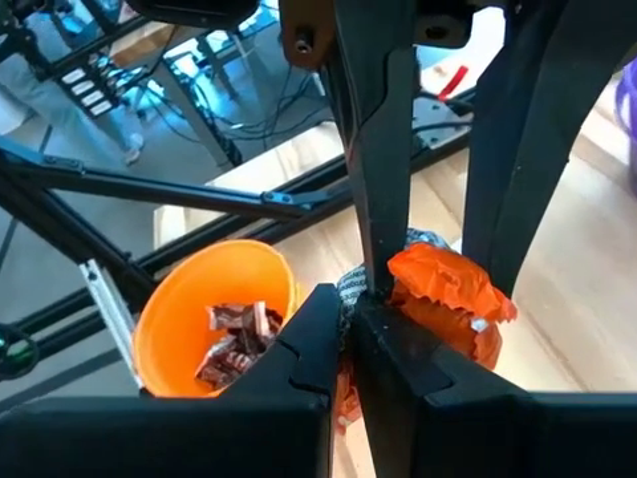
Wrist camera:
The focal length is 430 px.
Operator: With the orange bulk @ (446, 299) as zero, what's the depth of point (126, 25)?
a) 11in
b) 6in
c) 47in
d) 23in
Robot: c) 47in
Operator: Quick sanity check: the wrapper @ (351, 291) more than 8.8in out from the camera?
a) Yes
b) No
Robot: b) No
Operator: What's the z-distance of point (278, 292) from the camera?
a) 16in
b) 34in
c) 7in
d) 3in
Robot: a) 16in
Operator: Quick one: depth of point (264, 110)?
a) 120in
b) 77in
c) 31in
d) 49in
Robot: b) 77in
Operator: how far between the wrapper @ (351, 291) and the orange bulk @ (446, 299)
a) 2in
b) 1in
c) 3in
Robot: b) 1in
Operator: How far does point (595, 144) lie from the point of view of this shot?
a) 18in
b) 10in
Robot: a) 18in
